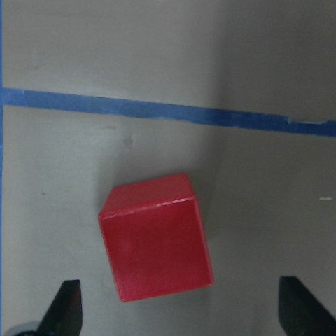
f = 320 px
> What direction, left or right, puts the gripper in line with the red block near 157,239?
left
